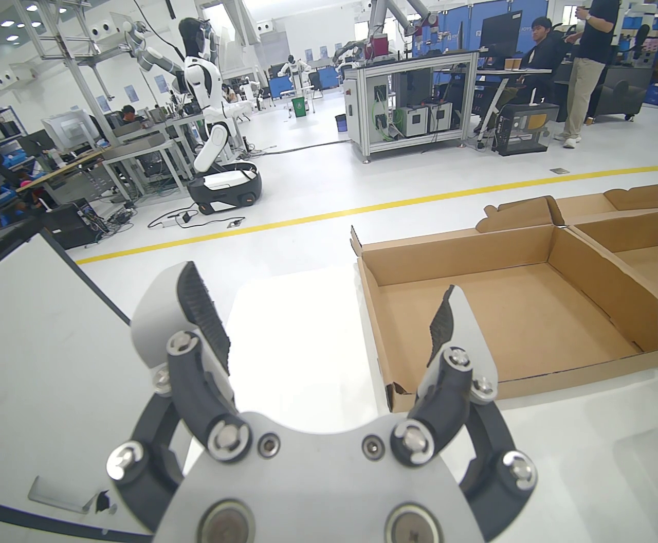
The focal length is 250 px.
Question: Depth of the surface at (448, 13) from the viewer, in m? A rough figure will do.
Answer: 2.53 m

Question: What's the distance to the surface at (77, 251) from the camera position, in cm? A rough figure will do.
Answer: 249 cm

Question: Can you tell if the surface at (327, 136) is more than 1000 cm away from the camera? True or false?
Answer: false

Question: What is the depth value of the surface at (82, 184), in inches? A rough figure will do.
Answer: 115 in

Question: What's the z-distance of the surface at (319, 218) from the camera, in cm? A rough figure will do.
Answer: 214 cm

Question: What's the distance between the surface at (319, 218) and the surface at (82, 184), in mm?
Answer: 3186 mm

